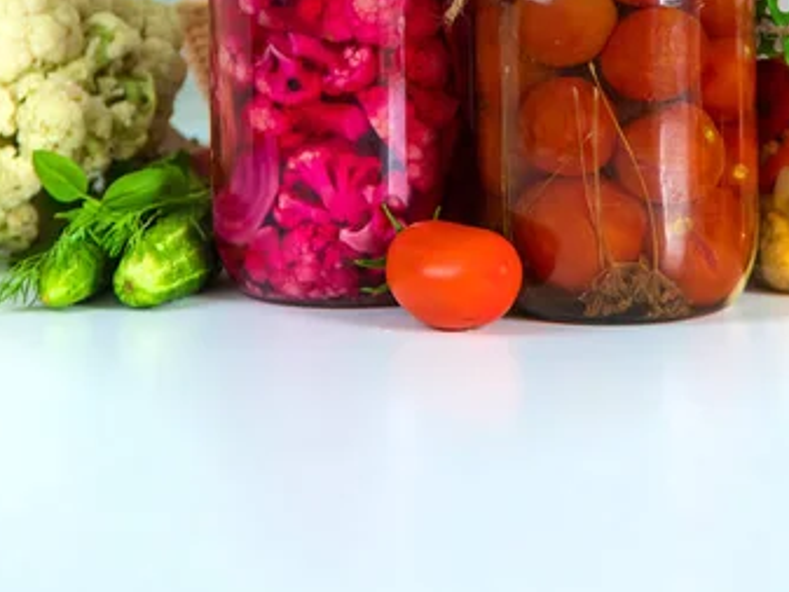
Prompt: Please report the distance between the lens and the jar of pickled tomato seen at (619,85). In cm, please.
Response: 112.9 centimetres

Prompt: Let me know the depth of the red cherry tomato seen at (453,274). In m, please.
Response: 1.139 metres

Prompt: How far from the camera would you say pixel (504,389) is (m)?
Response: 1.105 metres

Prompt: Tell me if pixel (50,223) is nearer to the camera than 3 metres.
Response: yes

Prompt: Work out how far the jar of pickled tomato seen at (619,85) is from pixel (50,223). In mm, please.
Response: 250 millimetres

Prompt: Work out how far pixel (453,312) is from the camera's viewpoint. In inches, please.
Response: 45.3 inches

